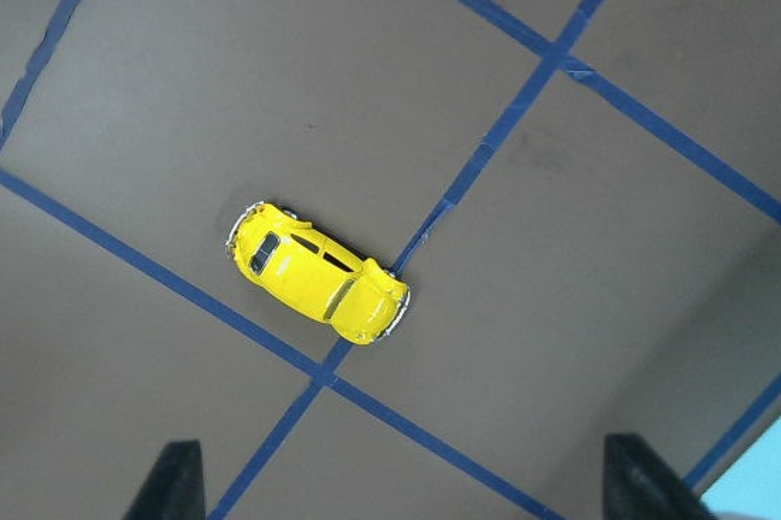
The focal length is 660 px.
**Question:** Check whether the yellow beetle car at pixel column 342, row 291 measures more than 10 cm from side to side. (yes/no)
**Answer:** No.

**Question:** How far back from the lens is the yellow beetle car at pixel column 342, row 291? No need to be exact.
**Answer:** 37 cm.

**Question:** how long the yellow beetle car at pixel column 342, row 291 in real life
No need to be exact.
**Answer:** 11 cm.

